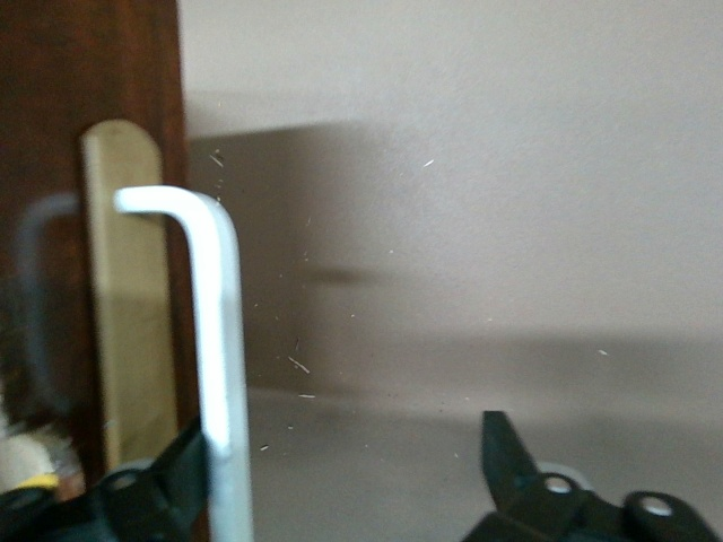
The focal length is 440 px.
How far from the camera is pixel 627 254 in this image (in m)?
0.232

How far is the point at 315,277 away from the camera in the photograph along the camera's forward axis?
278mm

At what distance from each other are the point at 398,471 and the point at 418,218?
0.158 meters

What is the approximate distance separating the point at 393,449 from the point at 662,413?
0.152 m

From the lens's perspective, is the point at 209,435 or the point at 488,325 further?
the point at 488,325

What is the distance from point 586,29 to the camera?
8.98 inches

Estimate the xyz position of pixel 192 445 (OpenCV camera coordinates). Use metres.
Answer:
(-0.051, 0.050, 0.128)

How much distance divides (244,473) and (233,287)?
0.059 metres

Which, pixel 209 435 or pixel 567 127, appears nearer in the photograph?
pixel 209 435

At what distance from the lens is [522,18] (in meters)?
0.235

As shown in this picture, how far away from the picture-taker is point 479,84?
244 mm

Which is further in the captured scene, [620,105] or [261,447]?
[261,447]

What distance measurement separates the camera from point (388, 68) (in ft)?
0.839

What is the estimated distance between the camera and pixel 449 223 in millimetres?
254

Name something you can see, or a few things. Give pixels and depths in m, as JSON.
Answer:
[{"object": "bar", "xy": [215, 350], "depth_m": 0.129}]

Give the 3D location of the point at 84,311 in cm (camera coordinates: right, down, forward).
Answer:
(-8.7, 1.1, 13.5)

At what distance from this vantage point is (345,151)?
0.266 meters

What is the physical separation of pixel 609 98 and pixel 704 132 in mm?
48
